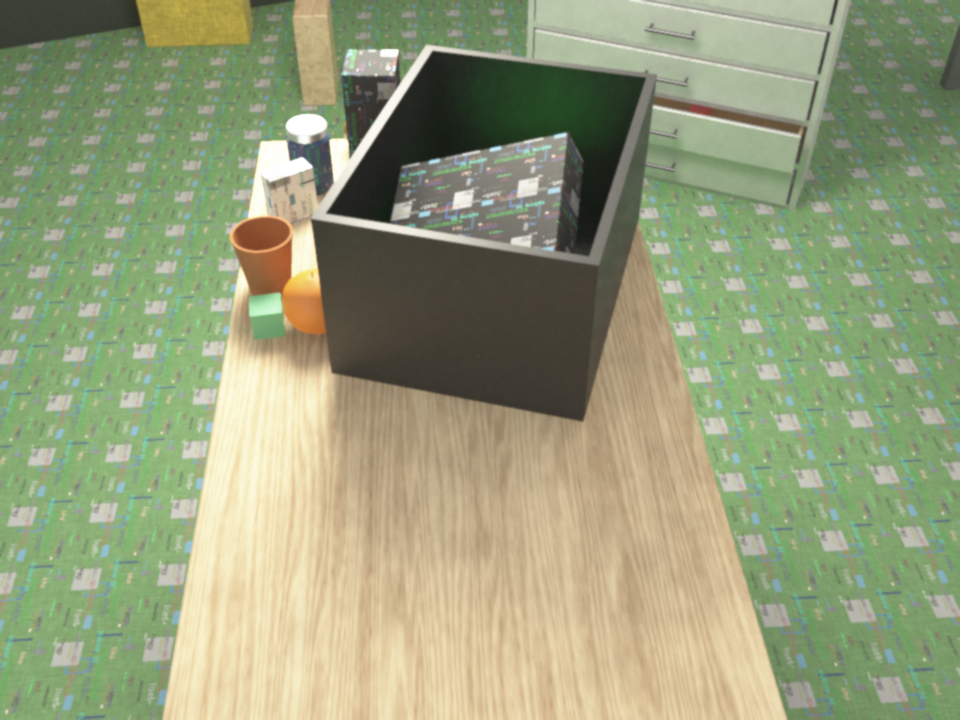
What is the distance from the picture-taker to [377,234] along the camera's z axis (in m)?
1.06

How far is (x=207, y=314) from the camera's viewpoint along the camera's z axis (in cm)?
245.9

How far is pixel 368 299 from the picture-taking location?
1126 millimetres

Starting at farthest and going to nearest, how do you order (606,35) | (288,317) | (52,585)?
(606,35) > (52,585) > (288,317)

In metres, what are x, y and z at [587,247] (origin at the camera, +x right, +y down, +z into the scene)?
(0.144, -0.150, 1.395)

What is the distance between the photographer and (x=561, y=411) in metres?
1.16

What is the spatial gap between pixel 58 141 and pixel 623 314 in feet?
7.52

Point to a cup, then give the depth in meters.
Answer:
[265,264], 1.272 meters

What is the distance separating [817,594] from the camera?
188.9cm

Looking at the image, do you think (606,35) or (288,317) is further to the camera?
(606,35)

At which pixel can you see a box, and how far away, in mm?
(290, 190), 1408 mm

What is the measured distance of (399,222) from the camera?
47.76 inches

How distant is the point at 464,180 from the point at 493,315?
19.7cm

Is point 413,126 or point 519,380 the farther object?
point 413,126

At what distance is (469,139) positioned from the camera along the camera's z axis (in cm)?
141.8

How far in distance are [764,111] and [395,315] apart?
177.7 centimetres

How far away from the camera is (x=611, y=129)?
4.432 ft

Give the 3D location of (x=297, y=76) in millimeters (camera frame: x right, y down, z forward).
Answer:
(-579, -899, 3308)

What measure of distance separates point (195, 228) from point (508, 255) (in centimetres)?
185.8
